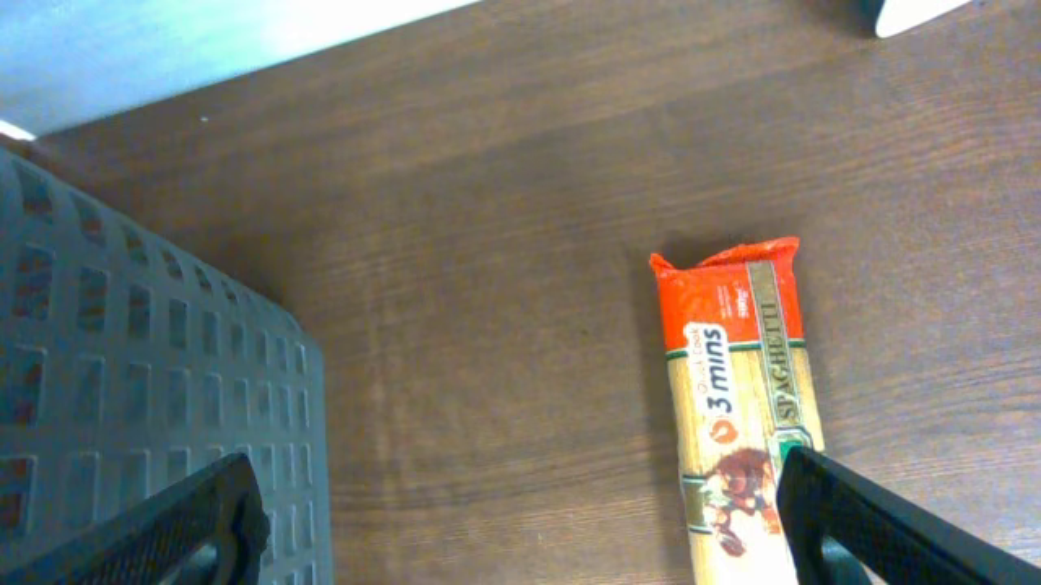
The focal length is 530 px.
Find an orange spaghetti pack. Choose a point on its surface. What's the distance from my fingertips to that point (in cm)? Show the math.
Where the fingertips would meet: at (516, 480), depth ≈ 9.5 cm
Orange spaghetti pack: at (732, 317), depth ≈ 32.5 cm
Forward = object depth - fingertip depth = 32.5 - 9.5 = 23.0 cm
Right of the fingertips ≈ 13.1 cm
Down from the fingertips ≈ -1.9 cm
Total distance = sqrt(forward^2 + right^2 + down^2) = sqrt(23.0^2 + 13.1^2 + (-1.9)^2) = 26.5 cm
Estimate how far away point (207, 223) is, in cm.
47.1
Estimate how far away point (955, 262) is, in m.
0.341
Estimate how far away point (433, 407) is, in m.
0.387
